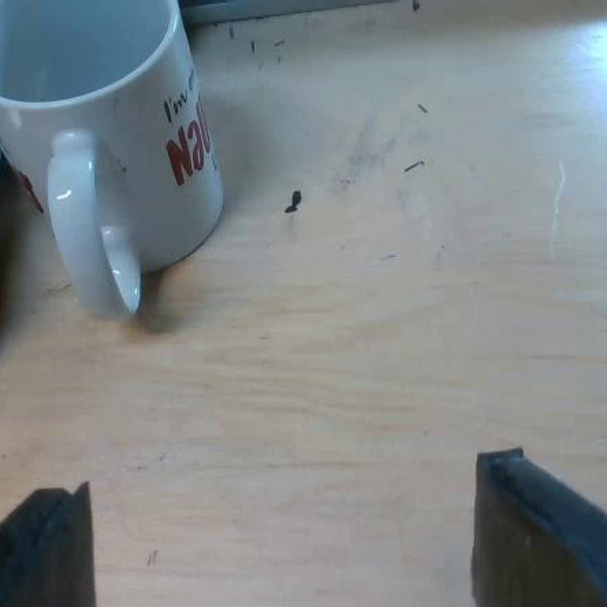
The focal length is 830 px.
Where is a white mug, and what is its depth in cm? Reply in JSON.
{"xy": [104, 122], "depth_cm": 28.5}
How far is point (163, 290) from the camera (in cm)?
35.1
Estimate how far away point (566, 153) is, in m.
0.362
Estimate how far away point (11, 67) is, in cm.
32.2
